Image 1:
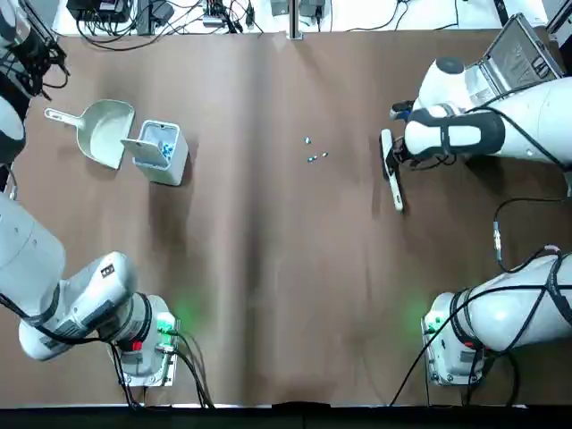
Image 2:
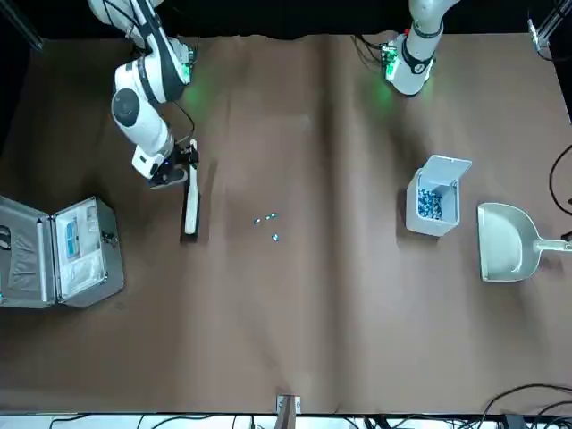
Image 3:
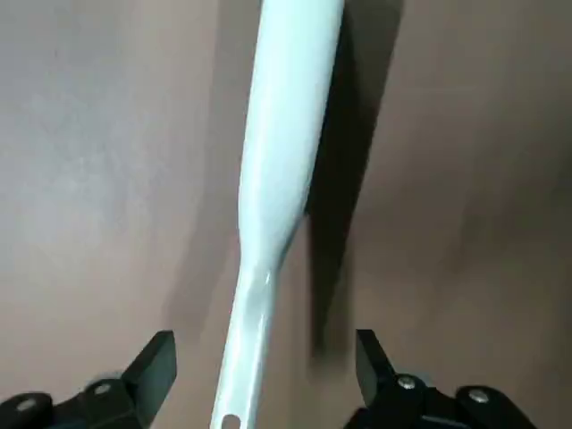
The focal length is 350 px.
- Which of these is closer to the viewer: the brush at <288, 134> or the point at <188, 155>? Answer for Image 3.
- the brush at <288, 134>
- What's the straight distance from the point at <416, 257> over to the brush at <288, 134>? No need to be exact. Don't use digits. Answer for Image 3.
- fourteen centimetres
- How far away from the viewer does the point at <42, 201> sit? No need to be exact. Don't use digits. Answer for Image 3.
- twenty-five centimetres
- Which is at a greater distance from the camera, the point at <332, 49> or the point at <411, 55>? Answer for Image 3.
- the point at <411, 55>
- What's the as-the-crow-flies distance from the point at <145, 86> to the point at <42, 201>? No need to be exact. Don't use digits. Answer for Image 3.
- twelve centimetres
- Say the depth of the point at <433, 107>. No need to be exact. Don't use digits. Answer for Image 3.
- twenty-two centimetres
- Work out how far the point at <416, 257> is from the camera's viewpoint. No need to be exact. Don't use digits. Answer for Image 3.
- twenty-four centimetres
